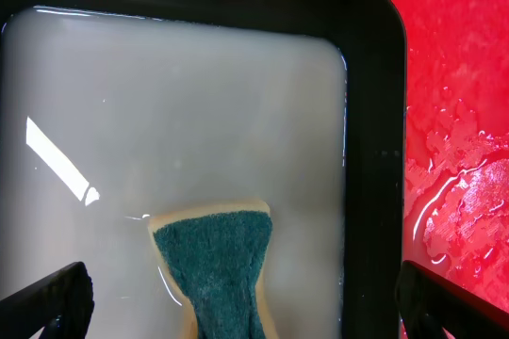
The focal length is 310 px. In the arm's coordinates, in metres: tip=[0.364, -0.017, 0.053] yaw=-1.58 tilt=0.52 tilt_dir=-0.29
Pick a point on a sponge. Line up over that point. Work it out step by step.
Sponge: at (211, 238)
Going straight down, the gripper lands at: (228, 251)
Gap right in the picture ≈ -0.008 m
Gap up in the picture ≈ 0.005 m
Picture right, in the arm's axes = (cos(yaw), sin(yaw)) = (cos(-1.58), sin(-1.58)) = (-0.009, -1.000)
Picture up, in the arm's axes = (-sin(yaw), cos(yaw)) = (1.000, -0.009)
Move = gap right * picture right + gap up * picture up = -0.008 * (-0.009, -1.000) + 0.005 * (1.000, -0.009) = (0.005, 0.008) m
New position = tip + move = (0.364, -0.017) + (0.005, 0.008) = (0.369, -0.009) m
Distance to move = sqrt(0.005^2 + 0.008^2) = 0.009 m
Lined up before the move (within 0.02 m)? 0.009 < 0.02, so yes
